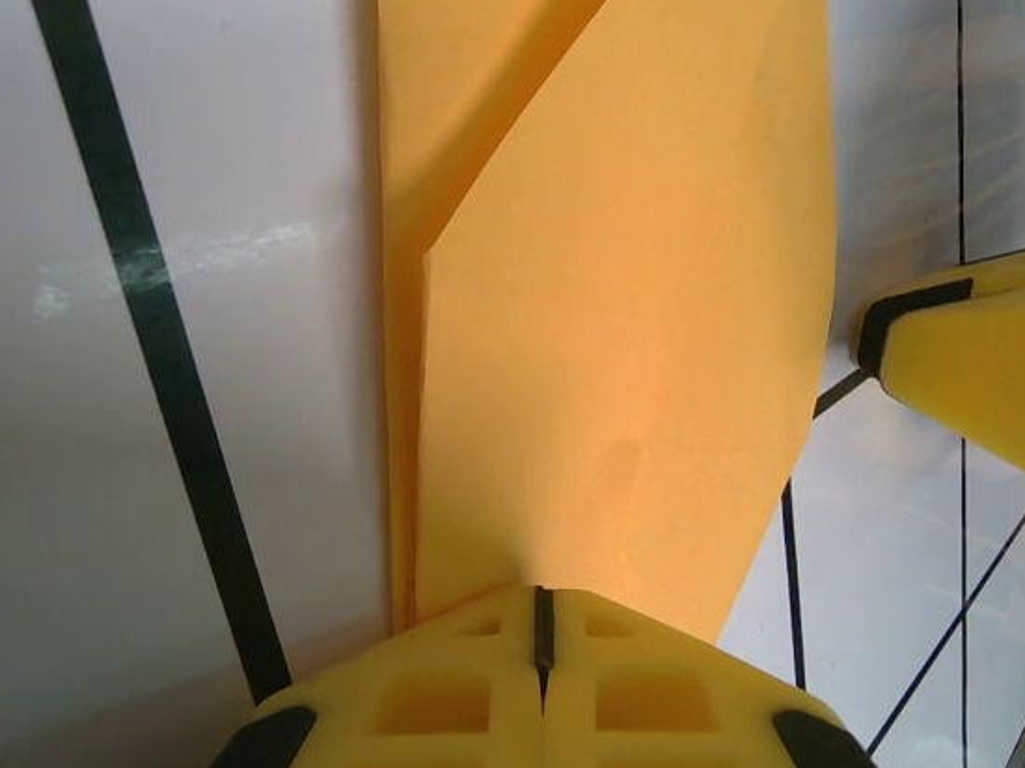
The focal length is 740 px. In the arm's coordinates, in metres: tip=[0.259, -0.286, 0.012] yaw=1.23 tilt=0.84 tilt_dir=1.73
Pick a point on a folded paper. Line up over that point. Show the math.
Folded paper: at (630, 280)
Going straight down, the gripper lands at: (520, 615)
Gap right in the picture: about 0.015 m
Gap up in the picture: about 0.045 m
Picture right, in the arm's axes = (cos(yaw), sin(yaw)) = (cos(1.23), sin(1.23)) = (0.334, 0.942)
Picture up, in the arm's axes = (-sin(yaw), cos(yaw)) = (-0.942, 0.334)
Move = gap right * picture right + gap up * picture up = 0.015 * (0.334, 0.942) + 0.045 * (-0.942, 0.334) = (-0.037, 0.029) m
Goal = tip + move = (0.259, -0.286) + (-0.037, 0.029) = (0.222, -0.257) m
Length of the move = sqrt((-0.037)^2 + 0.029^2) = 0.047 m
Lined up to begin with (within 0.02 m)? 0.047 >= 0.02, so no
